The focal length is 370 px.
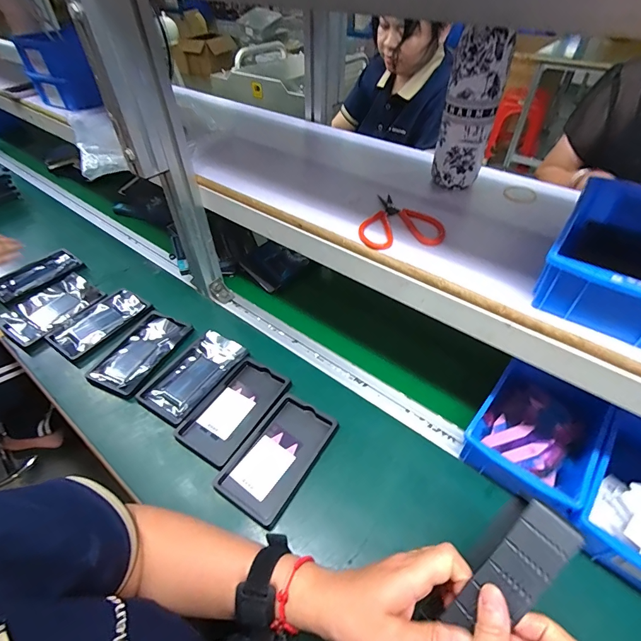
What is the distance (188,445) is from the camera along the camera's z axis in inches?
19.88

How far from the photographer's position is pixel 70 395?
22.47 inches

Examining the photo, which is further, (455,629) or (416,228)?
(416,228)

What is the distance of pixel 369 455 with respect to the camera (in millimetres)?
499

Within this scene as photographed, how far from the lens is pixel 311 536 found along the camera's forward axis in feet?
1.411

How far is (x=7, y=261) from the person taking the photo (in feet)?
2.439

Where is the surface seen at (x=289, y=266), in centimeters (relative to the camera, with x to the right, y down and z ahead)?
(-6.2, -11.0, 75.5)

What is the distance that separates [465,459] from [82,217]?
1.010 m

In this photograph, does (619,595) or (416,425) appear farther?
(416,425)

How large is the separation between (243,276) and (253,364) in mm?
237

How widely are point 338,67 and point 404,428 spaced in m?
0.657

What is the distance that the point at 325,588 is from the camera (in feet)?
0.977

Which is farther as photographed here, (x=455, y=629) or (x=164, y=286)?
(x=164, y=286)

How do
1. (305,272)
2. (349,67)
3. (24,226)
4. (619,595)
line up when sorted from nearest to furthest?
1. (619,595)
2. (305,272)
3. (24,226)
4. (349,67)

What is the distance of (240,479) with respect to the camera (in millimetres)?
473

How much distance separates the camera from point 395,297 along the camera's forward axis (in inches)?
17.48

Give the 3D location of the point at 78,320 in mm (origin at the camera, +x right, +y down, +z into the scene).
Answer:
(-433, -1, 664)

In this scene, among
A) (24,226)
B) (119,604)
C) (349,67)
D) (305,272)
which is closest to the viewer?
(119,604)

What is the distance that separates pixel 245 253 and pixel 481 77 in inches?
18.89

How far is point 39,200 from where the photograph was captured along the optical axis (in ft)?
3.156

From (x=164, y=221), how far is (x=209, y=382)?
536mm

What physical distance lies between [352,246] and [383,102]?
31.81 inches

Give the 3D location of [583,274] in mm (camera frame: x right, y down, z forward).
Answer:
(221, -38, 312)
